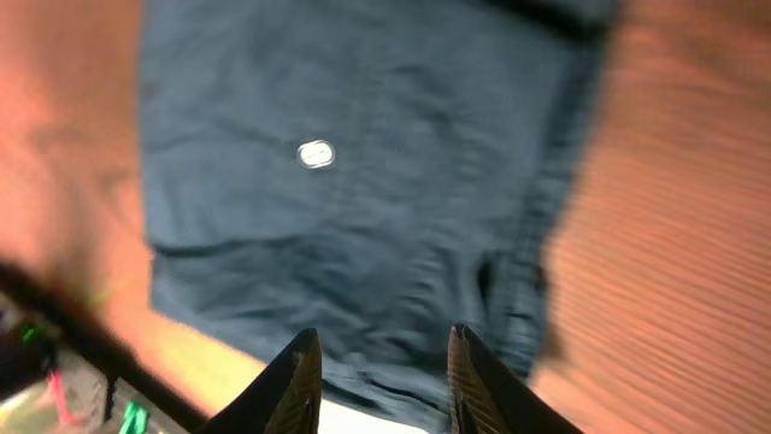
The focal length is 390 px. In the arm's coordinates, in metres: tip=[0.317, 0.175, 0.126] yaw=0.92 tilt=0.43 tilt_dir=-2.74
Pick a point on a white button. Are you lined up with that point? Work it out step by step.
White button: pixel (317, 151)
Going straight down, the gripper lands at: (474, 228)
Error right in the image ≈ -0.099 m
Error up in the image ≈ 0.040 m
Image right, in the arm's axes = (cos(yaw), sin(yaw)) = (cos(0.92), sin(0.92)) = (0.606, 0.796)
Image up, in the arm's axes = (-sin(yaw), cos(yaw)) = (-0.796, 0.606)
Move = error right × image right + error up × image up = -0.099 × (0.606, 0.796) + 0.040 × (-0.796, 0.606) = (-0.092, -0.055) m
Target = tip + move = (0.317, 0.175) + (-0.092, -0.055) = (0.225, 0.120) m
Distance to move = √((-0.092)² + (-0.055)²) = 0.107 m
Lined up (within 0.02 m)? 0.107 ≥ 0.02, so no
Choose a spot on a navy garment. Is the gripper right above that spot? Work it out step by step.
Navy garment: pixel (376, 247)
Going straight down, the gripper lands at: (474, 228)
Error right in the image ≈ -0.060 m
Error up in the image ≈ -0.019 m
Image right, in the arm's axes = (cos(yaw), sin(yaw)) = (cos(0.92), sin(0.92)) = (0.606, 0.796)
Image up, in the arm's axes = (-sin(yaw), cos(yaw)) = (-0.796, 0.606)
Move = error right × image right + error up × image up = -0.060 × (0.606, 0.796) + (-0.019) × (-0.796, 0.606) = (-0.021, -0.059) m
Target = tip + move = (0.317, 0.175) + (-0.021, -0.059) = (0.296, 0.116) m
Distance to move = √((-0.021)² + (-0.059)²) = 0.063 m
Lined up (within 0.02 m)? 0.063 ≥ 0.02, so no
